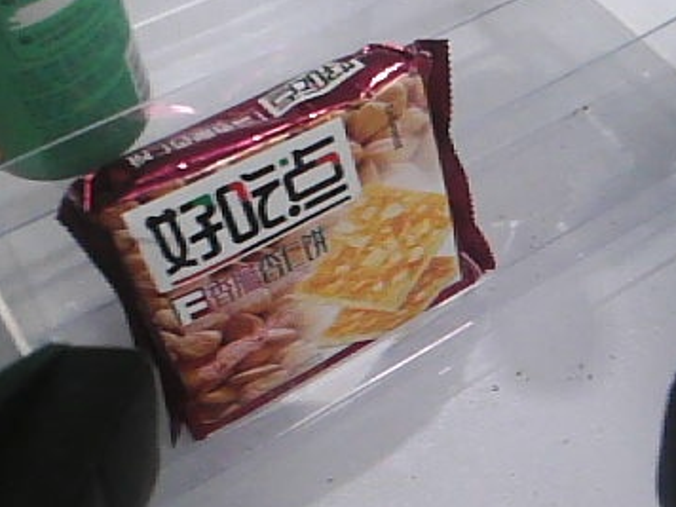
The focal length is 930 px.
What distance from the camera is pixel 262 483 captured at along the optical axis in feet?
1.264

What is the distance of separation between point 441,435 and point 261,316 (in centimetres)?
9.6

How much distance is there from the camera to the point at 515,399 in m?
0.394

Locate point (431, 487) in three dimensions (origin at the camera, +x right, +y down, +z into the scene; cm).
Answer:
(3.8, 9.4, 37.8)

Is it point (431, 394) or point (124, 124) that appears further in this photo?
point (431, 394)

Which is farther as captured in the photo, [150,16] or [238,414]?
[150,16]

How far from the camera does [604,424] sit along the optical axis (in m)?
0.384

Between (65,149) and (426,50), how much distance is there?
0.132m

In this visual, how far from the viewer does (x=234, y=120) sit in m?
0.329

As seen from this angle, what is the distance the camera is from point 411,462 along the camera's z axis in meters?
0.384

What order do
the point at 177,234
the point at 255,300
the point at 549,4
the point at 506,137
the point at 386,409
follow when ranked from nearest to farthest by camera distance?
the point at 177,234 → the point at 255,300 → the point at 386,409 → the point at 506,137 → the point at 549,4

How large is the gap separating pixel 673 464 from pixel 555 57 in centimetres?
43.0

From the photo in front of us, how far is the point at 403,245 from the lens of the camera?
37.0 cm

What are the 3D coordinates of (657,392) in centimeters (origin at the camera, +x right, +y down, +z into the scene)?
(13.6, 5.9, 39.0)

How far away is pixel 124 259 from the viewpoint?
319 millimetres

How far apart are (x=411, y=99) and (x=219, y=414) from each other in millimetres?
143

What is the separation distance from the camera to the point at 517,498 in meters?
0.371

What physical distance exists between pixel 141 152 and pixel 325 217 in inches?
2.68

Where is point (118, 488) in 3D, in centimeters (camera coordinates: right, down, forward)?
(-2.2, 2.4, 9.8)

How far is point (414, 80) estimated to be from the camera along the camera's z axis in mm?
334

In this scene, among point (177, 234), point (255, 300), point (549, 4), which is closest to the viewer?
point (177, 234)

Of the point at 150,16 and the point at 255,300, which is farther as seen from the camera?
the point at 150,16

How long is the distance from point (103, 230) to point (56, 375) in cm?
21.3
